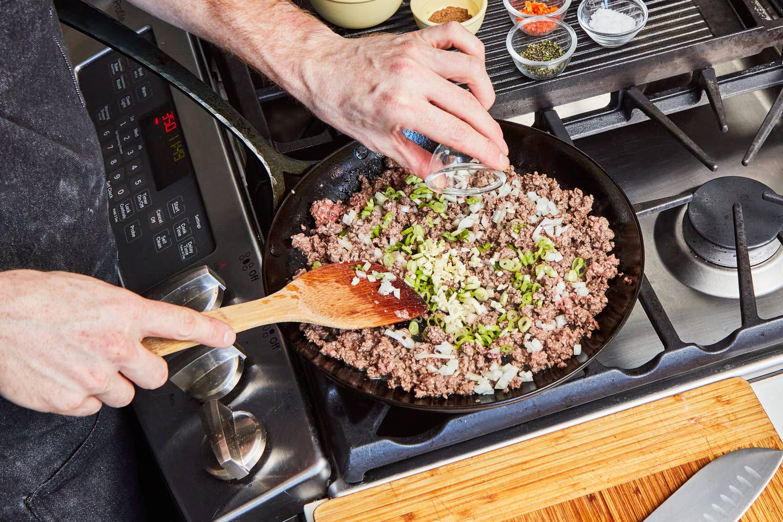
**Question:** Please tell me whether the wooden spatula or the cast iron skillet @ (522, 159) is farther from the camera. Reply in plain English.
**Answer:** The more distant is the cast iron skillet.

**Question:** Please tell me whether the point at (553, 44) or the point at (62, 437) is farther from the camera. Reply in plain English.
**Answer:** The more distant is the point at (553, 44).

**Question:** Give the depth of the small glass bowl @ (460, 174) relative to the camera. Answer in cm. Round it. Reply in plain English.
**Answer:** The camera is 69 cm from the small glass bowl @ (460, 174).

